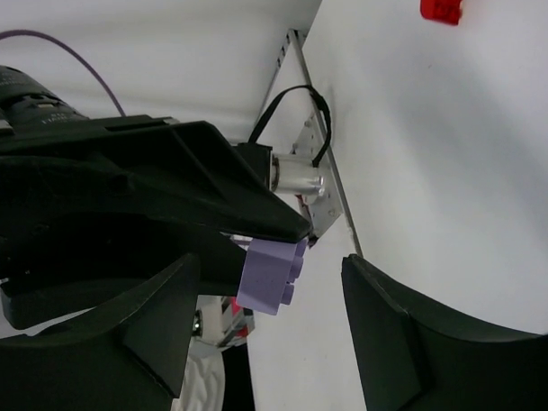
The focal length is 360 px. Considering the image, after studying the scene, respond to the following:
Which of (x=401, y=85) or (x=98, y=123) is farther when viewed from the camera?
(x=401, y=85)

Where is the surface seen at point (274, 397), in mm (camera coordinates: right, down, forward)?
(0, 420, 766)

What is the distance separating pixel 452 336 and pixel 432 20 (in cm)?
35.4

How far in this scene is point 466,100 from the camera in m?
0.322

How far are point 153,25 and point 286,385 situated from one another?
0.759 meters

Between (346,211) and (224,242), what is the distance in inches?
13.38

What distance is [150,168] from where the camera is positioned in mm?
159

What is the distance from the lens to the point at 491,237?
29.4cm

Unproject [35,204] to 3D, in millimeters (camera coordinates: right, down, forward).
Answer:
(-84, 0, 124)

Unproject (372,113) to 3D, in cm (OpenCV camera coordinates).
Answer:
(12.8, -12.0, 45.8)

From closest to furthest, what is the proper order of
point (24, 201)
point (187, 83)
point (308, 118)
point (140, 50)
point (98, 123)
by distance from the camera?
point (24, 201) → point (98, 123) → point (308, 118) → point (140, 50) → point (187, 83)

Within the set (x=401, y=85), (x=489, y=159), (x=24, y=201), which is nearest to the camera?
(x=24, y=201)

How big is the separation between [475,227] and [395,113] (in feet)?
0.561

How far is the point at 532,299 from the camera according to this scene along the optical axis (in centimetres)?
26.1

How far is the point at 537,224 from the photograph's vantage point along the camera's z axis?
0.259 m

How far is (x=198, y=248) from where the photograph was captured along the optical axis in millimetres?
185

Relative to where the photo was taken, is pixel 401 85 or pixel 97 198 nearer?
pixel 97 198

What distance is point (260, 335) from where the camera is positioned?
2.820ft

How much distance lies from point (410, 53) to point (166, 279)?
0.392m

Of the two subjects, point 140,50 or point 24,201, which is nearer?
point 24,201

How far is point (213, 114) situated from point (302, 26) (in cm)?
31.4

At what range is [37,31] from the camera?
686 millimetres

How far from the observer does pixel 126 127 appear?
6.22 inches
